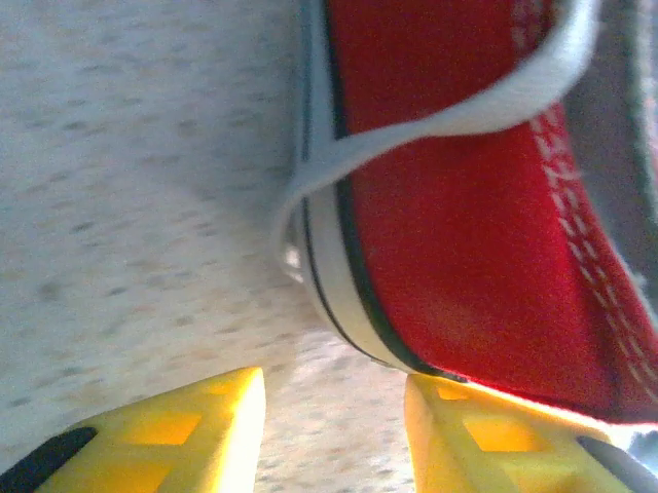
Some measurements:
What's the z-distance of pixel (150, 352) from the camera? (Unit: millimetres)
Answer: The camera is 94 millimetres from pixel (150, 352).
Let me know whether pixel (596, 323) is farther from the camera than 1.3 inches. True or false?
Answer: true
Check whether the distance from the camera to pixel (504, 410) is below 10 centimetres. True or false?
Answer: true
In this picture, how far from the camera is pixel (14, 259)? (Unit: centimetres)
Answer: The camera is 8.1 centimetres from pixel (14, 259).
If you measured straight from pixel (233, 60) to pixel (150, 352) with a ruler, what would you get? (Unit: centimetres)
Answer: About 7.5 centimetres.
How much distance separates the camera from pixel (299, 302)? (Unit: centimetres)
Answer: Close to 11.3 centimetres.
